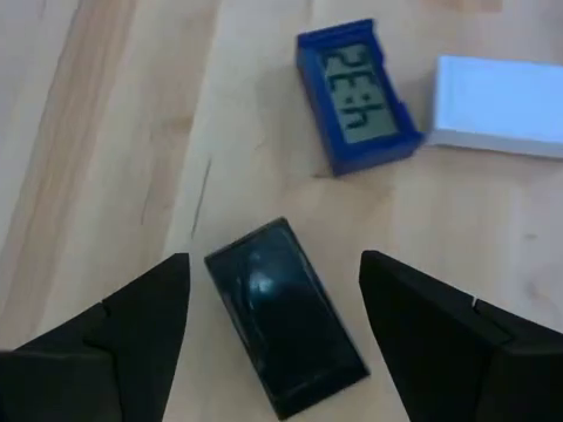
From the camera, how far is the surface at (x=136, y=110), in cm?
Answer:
17.6 cm.
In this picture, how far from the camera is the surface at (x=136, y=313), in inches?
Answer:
2.7 in.
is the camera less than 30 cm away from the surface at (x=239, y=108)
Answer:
Yep.
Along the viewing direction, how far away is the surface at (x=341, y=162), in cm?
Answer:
15.3 cm.
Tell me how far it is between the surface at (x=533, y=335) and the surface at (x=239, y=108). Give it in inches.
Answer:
5.6 in.
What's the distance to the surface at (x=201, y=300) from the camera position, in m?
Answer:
0.150 m.
